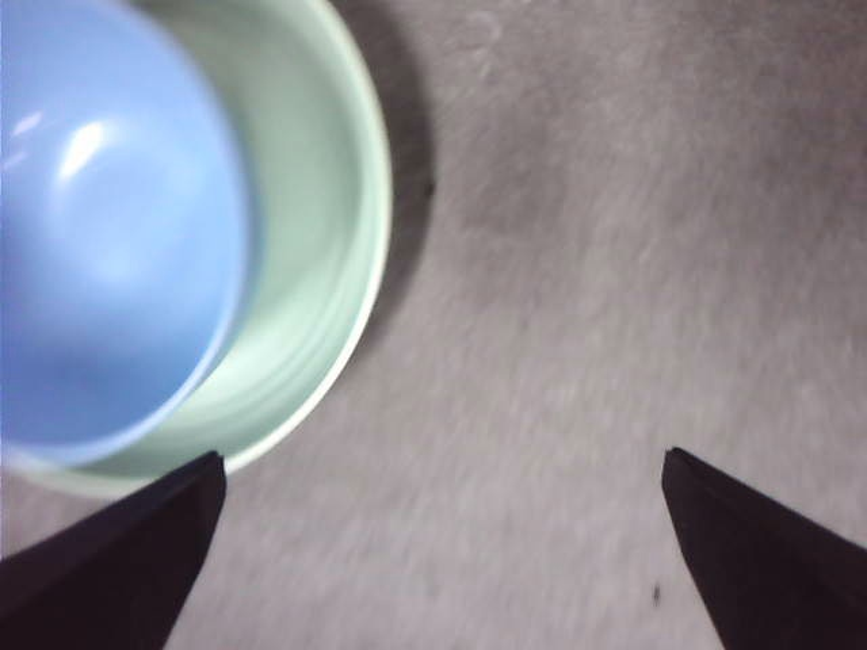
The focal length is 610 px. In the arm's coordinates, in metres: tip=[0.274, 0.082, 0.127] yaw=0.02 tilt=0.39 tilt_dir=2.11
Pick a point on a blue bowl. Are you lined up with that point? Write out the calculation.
Blue bowl: at (102, 229)
Where the gripper would land: (501, 395)
Gap right in the image ≈ -0.153 m
Gap up in the image ≈ 0.060 m
Image right, in the arm's axes = (cos(yaw), sin(yaw)) = (cos(0.02), sin(0.02)) = (1.000, 0.020)
Image up, in the arm's axes = (-sin(yaw), cos(yaw)) = (-0.020, 1.000)
Move = gap right × image right + gap up × image up = -0.153 × (1.000, 0.020) + 0.060 × (-0.020, 1.000) = (-0.154, 0.057) m
New position = tip + move = (0.274, 0.082) + (-0.154, 0.057) = (0.120, 0.139) m
Distance to move = √((-0.154)² + 0.057²) = 0.164 m
Lined up (within 0.02 m)? 0.164 ≥ 0.02, so no
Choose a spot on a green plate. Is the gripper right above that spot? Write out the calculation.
Green plate: at (319, 202)
Where the gripper would land: (501, 395)
Gap right in the image ≈ -0.069 m
Gap up in the image ≈ 0.070 m
Image right, in the arm's axes = (cos(yaw), sin(yaw)) = (cos(0.02), sin(0.02)) = (1.000, 0.020)
Image up, in the arm's axes = (-sin(yaw), cos(yaw)) = (-0.020, 1.000)
Move = gap right × image right + gap up × image up = -0.069 × (1.000, 0.020) + 0.070 × (-0.020, 1.000) = (-0.070, 0.069) m
New position = tip + move = (0.274, 0.082) + (-0.070, 0.069) = (0.204, 0.151) m
Distance to move = √((-0.070)² + 0.069²) = 0.098 m
Lined up (within 0.02 m)? 0.098 ≥ 0.02, so no
